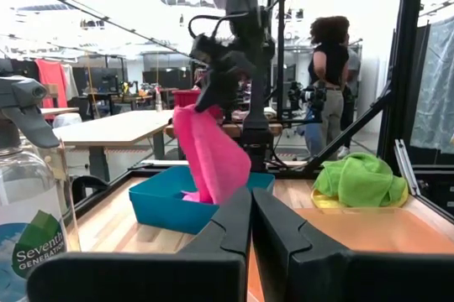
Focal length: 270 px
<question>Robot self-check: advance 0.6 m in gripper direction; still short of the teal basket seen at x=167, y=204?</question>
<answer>No</answer>
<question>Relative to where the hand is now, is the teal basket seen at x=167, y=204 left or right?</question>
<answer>Left</answer>
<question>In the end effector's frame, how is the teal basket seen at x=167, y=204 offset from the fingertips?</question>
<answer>0.116 m to the left / 0.189 m down / 0.317 m forward</answer>
